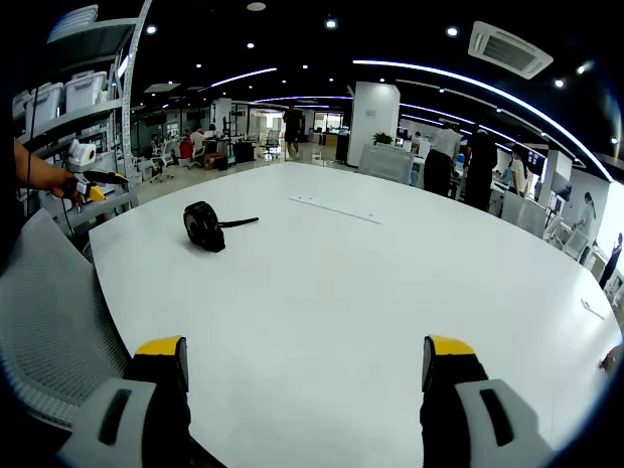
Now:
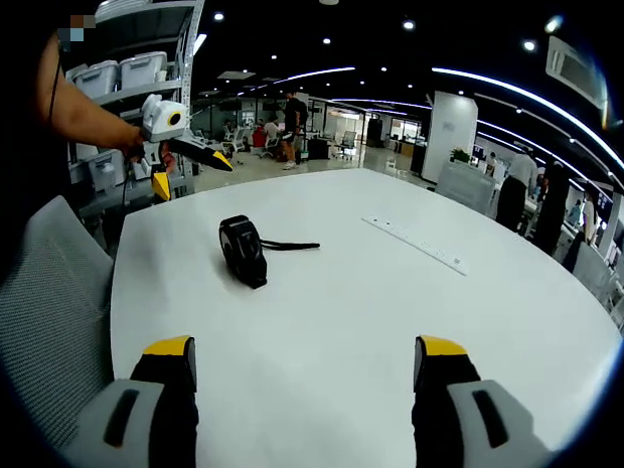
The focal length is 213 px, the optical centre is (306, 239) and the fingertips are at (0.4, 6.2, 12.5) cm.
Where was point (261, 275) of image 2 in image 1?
[221, 241]
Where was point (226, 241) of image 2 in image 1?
[192, 220]
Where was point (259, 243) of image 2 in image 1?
[216, 219]
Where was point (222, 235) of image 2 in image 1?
[188, 217]
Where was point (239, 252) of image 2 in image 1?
[203, 226]
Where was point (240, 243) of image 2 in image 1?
[203, 219]
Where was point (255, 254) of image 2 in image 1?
[214, 226]
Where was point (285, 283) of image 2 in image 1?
[239, 245]
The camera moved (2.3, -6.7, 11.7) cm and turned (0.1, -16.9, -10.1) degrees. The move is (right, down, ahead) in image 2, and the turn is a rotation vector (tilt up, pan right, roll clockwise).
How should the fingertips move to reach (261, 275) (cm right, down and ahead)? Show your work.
Match in image 1: (221, 241)
Lens distortion: too large to triangulate
Depth by eye ≈ 30.7 cm
Right of the camera ≈ -6.6 cm
Down from the camera ≈ 5.4 cm
From the fingertips = (right, down, depth) - fingertips = (-6.6, 5.4, 30.7) - (0.4, 6.2, 12.5) = (-7.0, -0.8, 18.2) cm
Between the fingers? no
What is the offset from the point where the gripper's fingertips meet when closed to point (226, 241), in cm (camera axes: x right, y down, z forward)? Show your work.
Match in image 1: (192, 220)
Lens distortion: too large to triangulate
Depth by eye ≈ 30.8 cm
Right of the camera ≈ -12.1 cm
Down from the camera ≈ 0.2 cm
From the fingertips = (right, down, depth) - fingertips = (-12.1, 0.2, 30.8) - (0.4, 6.2, 12.5) = (-12.5, -6.0, 18.3) cm
Between the fingers? no
